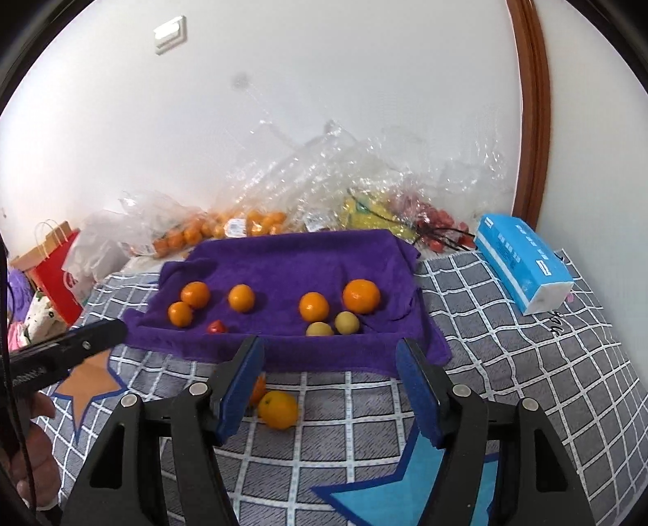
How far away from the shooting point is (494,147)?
423 mm

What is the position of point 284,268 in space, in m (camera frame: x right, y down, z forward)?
(-0.058, 0.008, 0.374)

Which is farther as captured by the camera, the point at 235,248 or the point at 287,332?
the point at 235,248

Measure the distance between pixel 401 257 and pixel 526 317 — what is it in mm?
184

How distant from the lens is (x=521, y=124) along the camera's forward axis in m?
0.380

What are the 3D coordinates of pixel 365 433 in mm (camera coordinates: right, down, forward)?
(33, 138, 168)

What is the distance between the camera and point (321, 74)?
1.265 ft

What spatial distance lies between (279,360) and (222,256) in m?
0.245

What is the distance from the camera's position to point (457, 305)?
10.82 inches

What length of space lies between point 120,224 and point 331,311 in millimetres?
412

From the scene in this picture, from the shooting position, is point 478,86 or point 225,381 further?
point 478,86

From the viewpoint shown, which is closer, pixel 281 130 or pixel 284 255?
pixel 284 255

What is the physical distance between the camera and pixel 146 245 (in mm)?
425

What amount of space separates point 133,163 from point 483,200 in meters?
0.837

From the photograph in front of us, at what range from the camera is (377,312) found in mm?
271

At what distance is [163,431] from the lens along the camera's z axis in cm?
5.6

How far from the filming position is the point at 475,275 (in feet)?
0.984

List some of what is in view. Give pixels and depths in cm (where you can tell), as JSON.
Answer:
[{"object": "small red tomato", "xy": [216, 326], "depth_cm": 25.9}, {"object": "purple towel", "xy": [291, 263], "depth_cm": 38.3}, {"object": "red paper bag", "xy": [55, 274]}, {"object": "blue tissue pack", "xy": [523, 263], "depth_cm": 23.4}]
